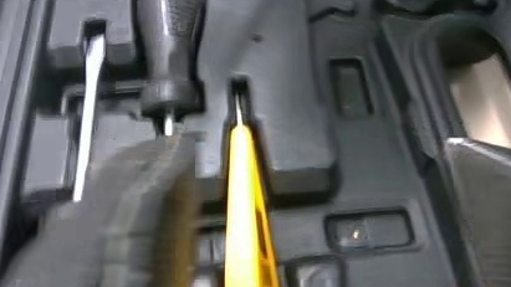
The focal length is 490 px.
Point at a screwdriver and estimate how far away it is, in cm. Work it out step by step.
Position in the image: (168, 0)
Endpoints: (143, 38), (193, 38)
Size in the image = 193 - 143 = 50 px
True size: about 2.0 cm
Depth = focal length * true size / size in the image = 490 * 2.0 / 50 = 19.6 cm
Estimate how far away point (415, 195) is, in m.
0.174
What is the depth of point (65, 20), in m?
0.197
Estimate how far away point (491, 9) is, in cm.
21.1
